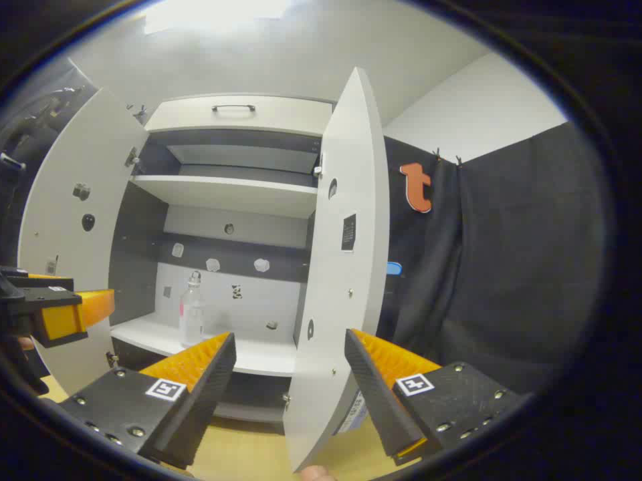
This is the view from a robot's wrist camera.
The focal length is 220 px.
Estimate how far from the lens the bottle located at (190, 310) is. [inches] roughly 14.9 inches
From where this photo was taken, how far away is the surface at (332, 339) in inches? roughly 9.2 inches
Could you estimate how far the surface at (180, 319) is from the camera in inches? roughly 14.8 inches
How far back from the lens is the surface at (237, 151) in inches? roughly 21.3 inches
